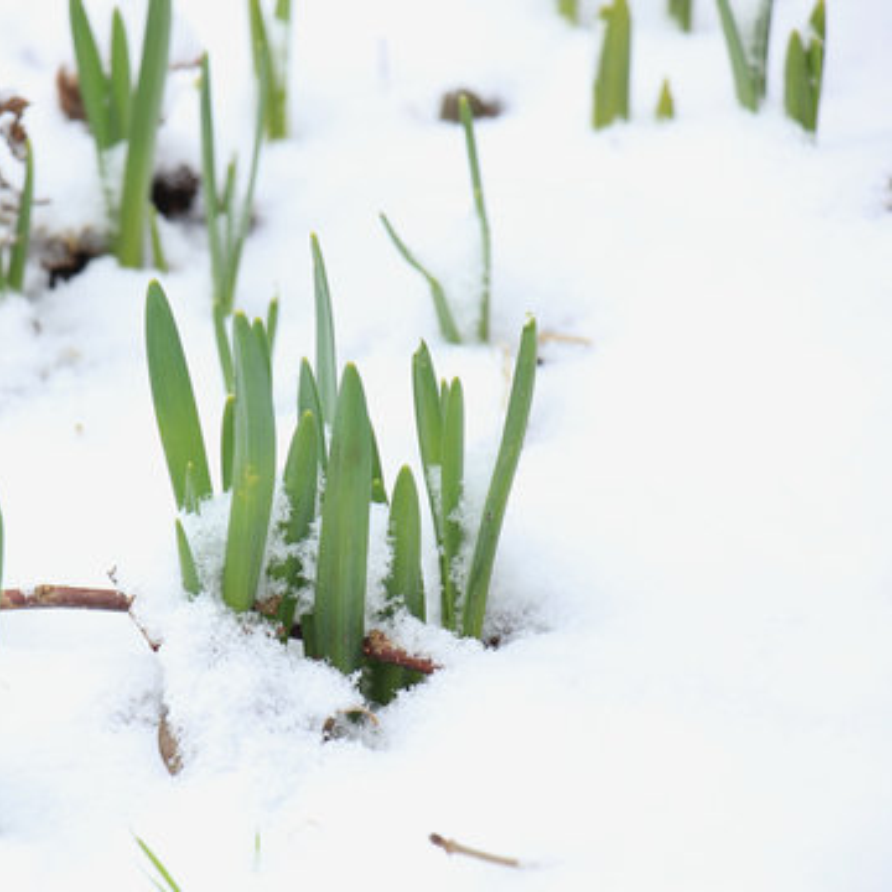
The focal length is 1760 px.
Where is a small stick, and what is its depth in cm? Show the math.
Position in the image: (472, 851)
Edge pixels: (429, 838), (521, 865)
Size in pixels = √((521 - 429)² + (865 - 838)²) = 96 px
Physical size ≈ 2.6 cm
Depth = focal length · physical size / size in pixels = 1760 · 2.6 / 96 = 47.7 cm
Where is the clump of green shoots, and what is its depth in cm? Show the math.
Position in the image: (330, 491)
Edge pixels: (152, 372), (484, 595)
Size in pixels = √((484 - 152)² + (595 - 372)²) = 400 px
Physical size ≈ 12.4 cm
Depth = focal length · physical size / size in pixels = 1760 · 12.4 / 400 = 54.6 cm
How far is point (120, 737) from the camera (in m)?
0.553
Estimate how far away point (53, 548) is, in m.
0.625
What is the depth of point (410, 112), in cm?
90.8
